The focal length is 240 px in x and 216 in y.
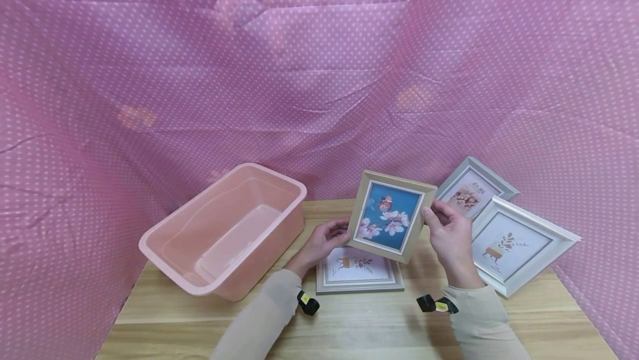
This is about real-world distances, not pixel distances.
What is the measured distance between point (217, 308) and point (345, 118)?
54.6cm

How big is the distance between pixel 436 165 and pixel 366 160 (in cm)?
19.5

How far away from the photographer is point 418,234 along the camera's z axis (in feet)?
1.572

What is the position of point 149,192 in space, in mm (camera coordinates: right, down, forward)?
(-496, 37, 682)

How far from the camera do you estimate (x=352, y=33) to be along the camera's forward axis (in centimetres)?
40.3

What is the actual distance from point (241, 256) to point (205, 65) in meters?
0.408

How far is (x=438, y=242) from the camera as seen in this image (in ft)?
1.356

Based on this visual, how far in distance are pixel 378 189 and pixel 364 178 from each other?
0.041 m

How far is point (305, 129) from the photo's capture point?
0.554 meters

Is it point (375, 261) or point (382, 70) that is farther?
point (375, 261)

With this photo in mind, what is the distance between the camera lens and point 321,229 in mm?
530

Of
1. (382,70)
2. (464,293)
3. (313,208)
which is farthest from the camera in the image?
(313,208)

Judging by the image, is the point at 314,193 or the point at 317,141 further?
the point at 314,193

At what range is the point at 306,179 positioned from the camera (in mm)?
684

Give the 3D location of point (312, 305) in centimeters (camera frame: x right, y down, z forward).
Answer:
(-2.3, 27.2, 47.1)

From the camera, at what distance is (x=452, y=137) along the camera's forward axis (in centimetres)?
58.7

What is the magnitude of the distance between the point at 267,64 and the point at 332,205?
471mm

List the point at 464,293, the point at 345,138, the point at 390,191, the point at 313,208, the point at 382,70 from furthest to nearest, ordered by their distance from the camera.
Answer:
the point at 313,208 → the point at 345,138 → the point at 390,191 → the point at 382,70 → the point at 464,293

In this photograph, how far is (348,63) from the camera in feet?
1.436

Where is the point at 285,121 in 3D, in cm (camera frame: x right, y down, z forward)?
(-8.8, -15.0, 54.8)

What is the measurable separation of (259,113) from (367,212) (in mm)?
340

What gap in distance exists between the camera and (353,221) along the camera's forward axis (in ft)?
1.687

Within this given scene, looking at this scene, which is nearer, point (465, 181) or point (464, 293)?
point (464, 293)
